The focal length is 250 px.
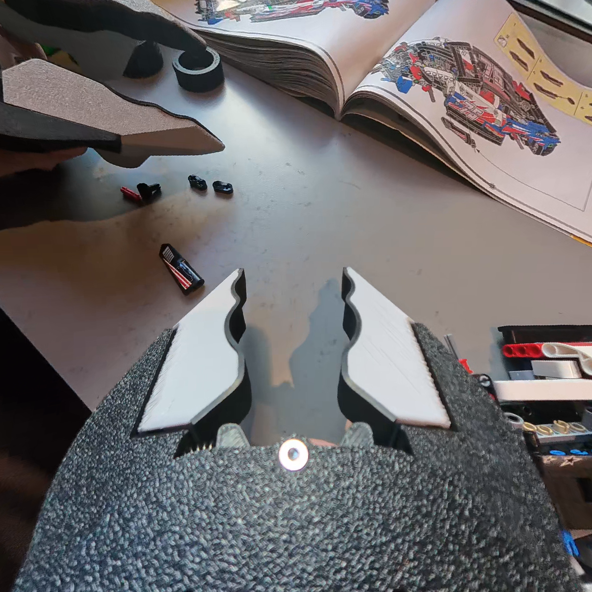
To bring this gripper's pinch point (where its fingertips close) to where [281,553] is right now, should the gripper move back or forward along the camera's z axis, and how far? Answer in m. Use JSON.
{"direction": "back", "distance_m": 0.113}

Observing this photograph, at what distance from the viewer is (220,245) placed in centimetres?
17.8

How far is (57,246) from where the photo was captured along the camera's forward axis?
17.1cm

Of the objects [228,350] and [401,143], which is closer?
[228,350]

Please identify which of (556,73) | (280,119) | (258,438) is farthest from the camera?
(556,73)

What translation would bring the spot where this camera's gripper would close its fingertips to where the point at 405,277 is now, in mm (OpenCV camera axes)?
(78, 1, 23)

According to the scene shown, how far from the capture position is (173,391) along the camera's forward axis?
0.069 metres

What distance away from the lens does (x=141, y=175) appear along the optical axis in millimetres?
195

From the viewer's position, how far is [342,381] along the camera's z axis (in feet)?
0.251

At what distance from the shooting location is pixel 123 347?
0.497ft

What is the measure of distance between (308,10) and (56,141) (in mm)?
246

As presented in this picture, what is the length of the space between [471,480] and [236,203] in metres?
0.195

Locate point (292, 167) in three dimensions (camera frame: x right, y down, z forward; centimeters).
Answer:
(-0.3, -10.6, 20.4)

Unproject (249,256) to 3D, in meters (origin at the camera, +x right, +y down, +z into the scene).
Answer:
(-0.033, -0.028, 0.176)

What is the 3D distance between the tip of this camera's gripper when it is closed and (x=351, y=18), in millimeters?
233

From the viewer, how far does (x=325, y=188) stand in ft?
0.652

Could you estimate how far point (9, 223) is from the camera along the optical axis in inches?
6.91

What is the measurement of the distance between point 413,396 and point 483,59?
31.1cm

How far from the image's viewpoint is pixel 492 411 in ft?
0.212

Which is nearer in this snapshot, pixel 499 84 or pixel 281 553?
pixel 281 553

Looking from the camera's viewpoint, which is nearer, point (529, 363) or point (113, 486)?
point (113, 486)

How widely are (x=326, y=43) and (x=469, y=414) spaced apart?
0.871ft

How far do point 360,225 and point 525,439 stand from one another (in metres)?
0.149

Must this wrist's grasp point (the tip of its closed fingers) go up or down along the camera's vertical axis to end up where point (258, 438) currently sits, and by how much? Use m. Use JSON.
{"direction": "down", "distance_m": 0.094}

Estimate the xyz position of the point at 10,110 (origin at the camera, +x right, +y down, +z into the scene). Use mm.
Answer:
(-122, -79, 106)

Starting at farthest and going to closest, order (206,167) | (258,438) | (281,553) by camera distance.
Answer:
1. (206,167)
2. (258,438)
3. (281,553)

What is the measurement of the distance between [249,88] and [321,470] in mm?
298
